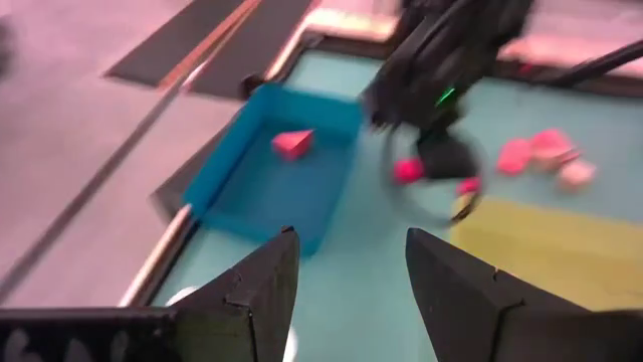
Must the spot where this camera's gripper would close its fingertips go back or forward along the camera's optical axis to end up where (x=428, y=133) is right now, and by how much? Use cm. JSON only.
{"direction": "forward", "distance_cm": 21.5}

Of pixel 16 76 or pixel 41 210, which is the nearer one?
pixel 41 210

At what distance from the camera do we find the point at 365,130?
1.826ft

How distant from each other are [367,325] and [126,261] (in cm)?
128.1

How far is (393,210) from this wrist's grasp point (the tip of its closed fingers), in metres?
0.363

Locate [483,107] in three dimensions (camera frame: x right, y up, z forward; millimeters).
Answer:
(284, 137, 577)

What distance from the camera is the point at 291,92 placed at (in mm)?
533

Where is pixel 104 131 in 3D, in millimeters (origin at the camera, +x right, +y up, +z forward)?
(-1196, 287, 1757)

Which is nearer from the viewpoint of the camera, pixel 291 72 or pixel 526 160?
pixel 526 160

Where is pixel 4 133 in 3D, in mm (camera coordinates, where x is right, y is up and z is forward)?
(-1767, 280, 1782)

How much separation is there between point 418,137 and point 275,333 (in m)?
0.288

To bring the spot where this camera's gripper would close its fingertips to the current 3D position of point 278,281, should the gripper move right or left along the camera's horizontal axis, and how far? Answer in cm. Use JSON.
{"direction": "left", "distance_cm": 2.1}

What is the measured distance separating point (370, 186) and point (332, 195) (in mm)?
59

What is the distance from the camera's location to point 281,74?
0.638 meters

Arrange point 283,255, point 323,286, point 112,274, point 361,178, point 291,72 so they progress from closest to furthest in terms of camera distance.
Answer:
point 283,255
point 323,286
point 361,178
point 291,72
point 112,274

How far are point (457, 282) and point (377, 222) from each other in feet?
1.252

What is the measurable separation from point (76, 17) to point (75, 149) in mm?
1450

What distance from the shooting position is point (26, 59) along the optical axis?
2178 millimetres

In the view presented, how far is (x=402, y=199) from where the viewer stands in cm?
47.2

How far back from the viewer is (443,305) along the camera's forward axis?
80mm

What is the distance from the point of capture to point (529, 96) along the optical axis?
23.06 inches

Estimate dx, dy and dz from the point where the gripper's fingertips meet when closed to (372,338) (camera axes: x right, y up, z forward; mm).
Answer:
(43, -154, 253)

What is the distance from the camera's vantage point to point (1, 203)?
1516mm

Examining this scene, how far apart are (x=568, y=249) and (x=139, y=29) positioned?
279.6cm

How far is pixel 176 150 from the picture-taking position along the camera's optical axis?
64.90 inches

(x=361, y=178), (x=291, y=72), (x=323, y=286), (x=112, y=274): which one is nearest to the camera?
(x=323, y=286)

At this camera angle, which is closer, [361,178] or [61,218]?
[361,178]
